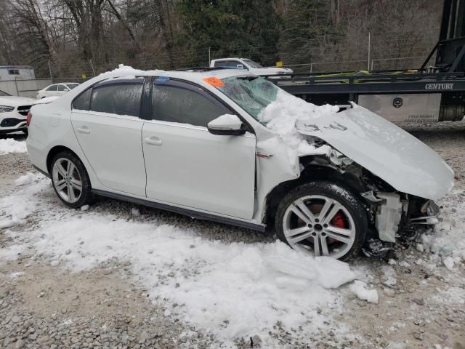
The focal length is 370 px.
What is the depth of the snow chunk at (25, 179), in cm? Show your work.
Endpoints: (15, 184), (35, 174)
Physical size ≈ 36.1 cm
Size in the image = √((35 − 15)² + (184 − 174)²) = 22 px
Distance from the camera = focal length × physical size / size in the image = 370 × 36.1 / 22 = 607.1 cm
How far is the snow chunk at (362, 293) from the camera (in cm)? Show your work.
Endpoints: (349, 284), (378, 302)
Physical size ≈ 25.5 cm
Size in the image = √((378 − 349)² + (302 − 284)²) = 34 px
Distance from the camera = focal length × physical size / size in the image = 370 × 25.5 / 34 = 277.5 cm
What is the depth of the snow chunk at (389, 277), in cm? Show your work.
Endpoints: (388, 265), (388, 286)
Physical size ≈ 17.6 cm
Size in the image = 286 − 265 = 21 px
Distance from the camera = focal length × physical size / size in the image = 370 × 17.6 / 21 = 310.1 cm
